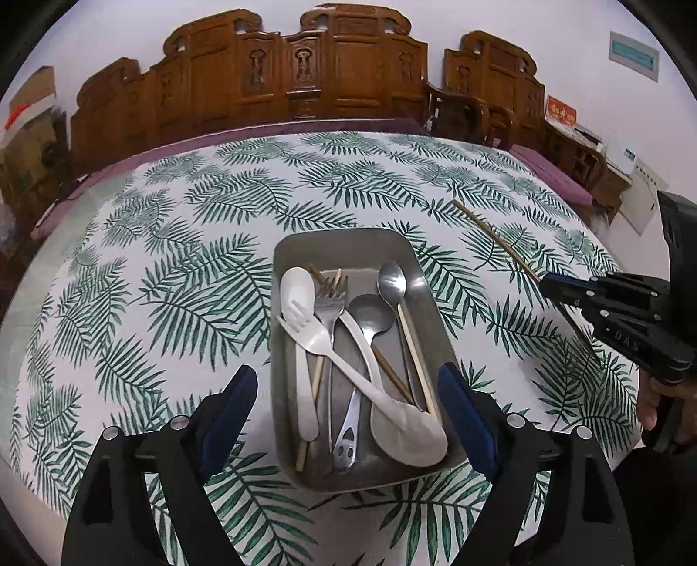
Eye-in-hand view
the tray at column 343, row 243 depth ... 10 inches
the white spoon at column 299, row 296 camera distance ... 9 inches
3D dist the palm-leaf tablecloth at column 174, row 270 to the tray at column 343, row 243 ... 8 inches
the palm-leaf tablecloth at column 174, row 270-the metal fork at column 330, row 304 closer to camera ... The metal fork
distance from camera to the large pale ladle at column 404, row 427 ... 6 inches
the surface at column 363, row 323 depth value ... 9 inches
distance from camera to the white plastic fork at column 309, row 333 ... 8 inches
